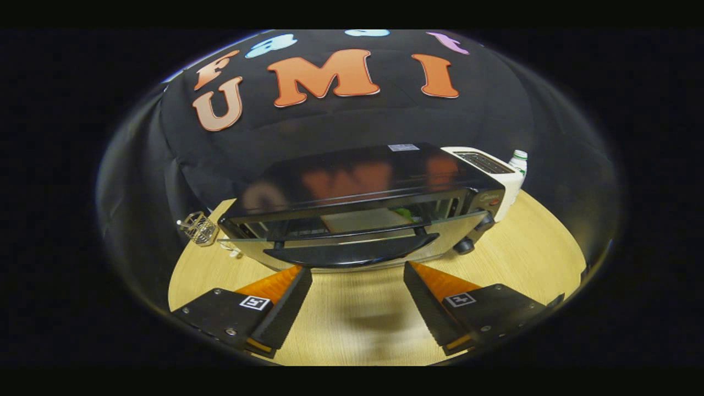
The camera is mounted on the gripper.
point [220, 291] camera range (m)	0.070
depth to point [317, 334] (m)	0.210
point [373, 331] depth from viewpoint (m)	0.207
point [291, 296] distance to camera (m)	0.097
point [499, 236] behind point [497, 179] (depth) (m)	0.044
